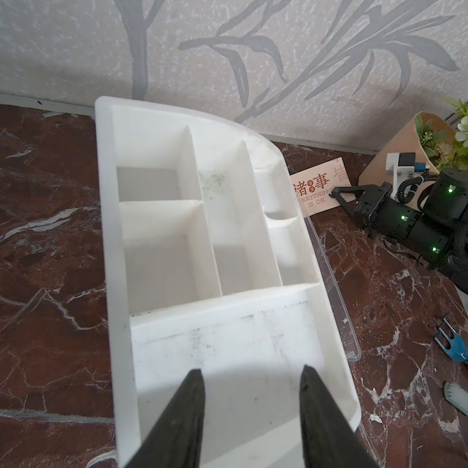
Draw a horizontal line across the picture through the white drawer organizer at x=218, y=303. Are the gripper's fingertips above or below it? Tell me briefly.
In the picture, the gripper's fingertips are below the white drawer organizer at x=218, y=303.
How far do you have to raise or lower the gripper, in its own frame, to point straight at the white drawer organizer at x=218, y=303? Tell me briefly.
Move 0.025 m down.
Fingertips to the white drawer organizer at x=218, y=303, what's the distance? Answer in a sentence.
The gap between the jaw tips and the white drawer organizer is about 0.076 m.
